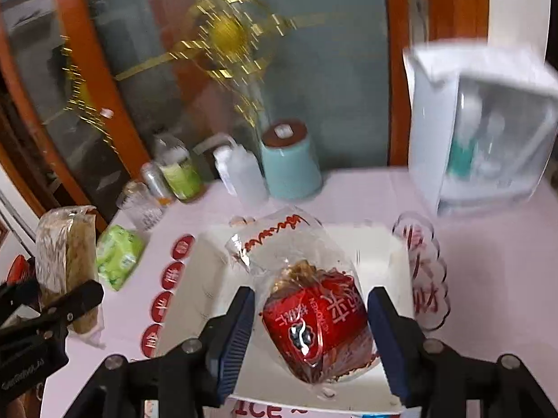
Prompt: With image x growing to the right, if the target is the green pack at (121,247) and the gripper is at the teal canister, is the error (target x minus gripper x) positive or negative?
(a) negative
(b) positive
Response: a

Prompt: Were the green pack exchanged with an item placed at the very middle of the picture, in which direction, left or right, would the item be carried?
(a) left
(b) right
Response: a

